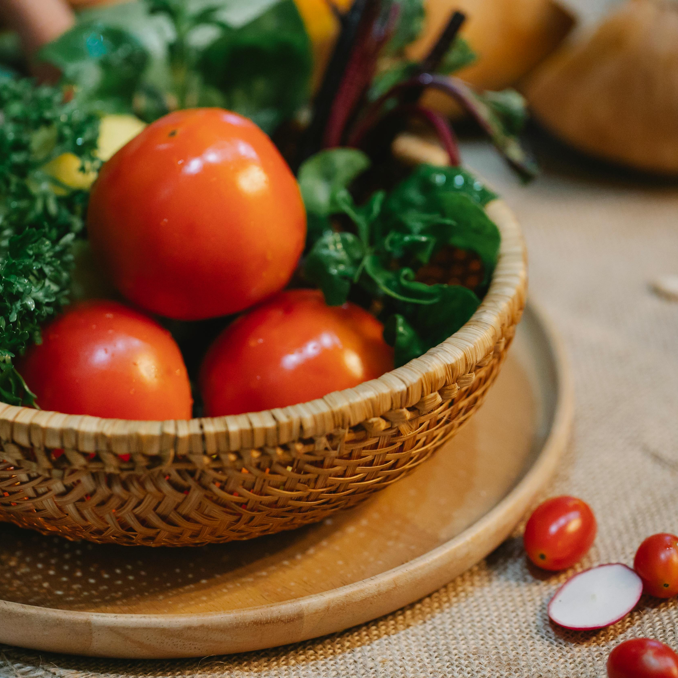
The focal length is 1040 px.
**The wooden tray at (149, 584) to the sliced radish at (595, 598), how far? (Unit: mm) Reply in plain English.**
151 mm or so.

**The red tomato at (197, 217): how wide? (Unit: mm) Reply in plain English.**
Close to 75 mm.

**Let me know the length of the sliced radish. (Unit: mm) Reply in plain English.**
It comes to about 33 mm.

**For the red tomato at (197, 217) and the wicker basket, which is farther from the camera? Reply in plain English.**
The red tomato is deeper.

